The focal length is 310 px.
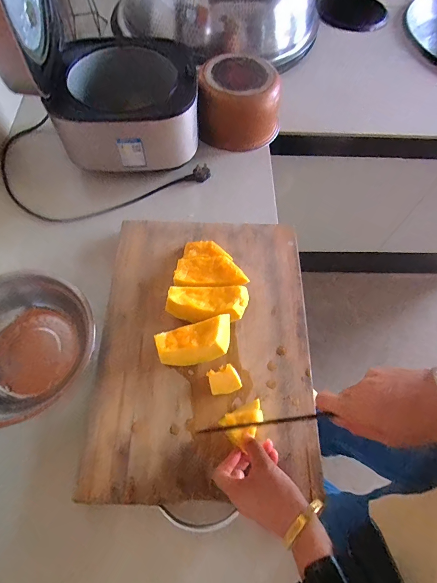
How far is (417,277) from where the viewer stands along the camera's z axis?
1.520 metres

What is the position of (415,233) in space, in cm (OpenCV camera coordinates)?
(73.7, -21.6, 117.6)

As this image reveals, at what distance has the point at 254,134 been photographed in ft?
2.293

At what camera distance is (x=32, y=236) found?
627mm

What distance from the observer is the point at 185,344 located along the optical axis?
44.5cm

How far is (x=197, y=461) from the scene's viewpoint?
0.425 meters

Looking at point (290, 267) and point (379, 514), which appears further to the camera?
point (290, 267)

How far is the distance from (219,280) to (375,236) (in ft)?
3.025

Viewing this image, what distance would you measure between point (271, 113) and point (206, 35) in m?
0.363

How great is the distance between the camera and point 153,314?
51.2 centimetres

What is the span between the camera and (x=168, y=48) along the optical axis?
0.626 m

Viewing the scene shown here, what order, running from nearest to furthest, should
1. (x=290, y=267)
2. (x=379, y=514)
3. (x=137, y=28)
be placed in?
(x=379, y=514) → (x=290, y=267) → (x=137, y=28)

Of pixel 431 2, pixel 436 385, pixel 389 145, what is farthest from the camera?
pixel 431 2

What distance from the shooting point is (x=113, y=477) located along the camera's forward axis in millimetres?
411

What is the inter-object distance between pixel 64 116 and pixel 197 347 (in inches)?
17.62

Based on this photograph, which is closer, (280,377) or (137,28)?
(280,377)

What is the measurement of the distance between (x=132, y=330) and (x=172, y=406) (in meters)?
0.136

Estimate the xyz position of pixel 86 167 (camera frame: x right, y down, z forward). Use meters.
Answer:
(-0.262, -0.245, 0.623)

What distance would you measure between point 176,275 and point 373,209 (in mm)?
846

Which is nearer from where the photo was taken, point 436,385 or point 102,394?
point 436,385

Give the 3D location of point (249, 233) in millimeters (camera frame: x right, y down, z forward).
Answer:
(57, -107, 582)

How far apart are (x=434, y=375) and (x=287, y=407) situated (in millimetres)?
210

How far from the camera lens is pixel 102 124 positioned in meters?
0.531
